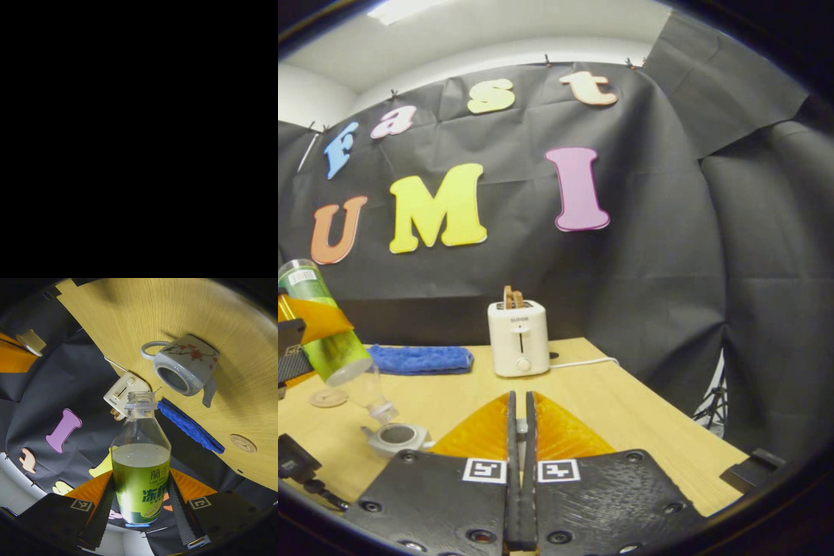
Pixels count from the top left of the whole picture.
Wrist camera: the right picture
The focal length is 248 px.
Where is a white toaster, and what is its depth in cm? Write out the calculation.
Pixel: (518, 339)
Opposite edges: (490, 340), (547, 335)
Apparent size = sqrt((547 - 490)^2 + (340 - 335)^2) = 57 px
Actual size ≈ 12.3 cm
Depth = focal length * actual size / apparent size = 248 * 12.3 / 57 = 53.5 cm
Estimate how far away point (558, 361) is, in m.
0.596
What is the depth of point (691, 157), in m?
0.557
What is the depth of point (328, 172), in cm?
82.3
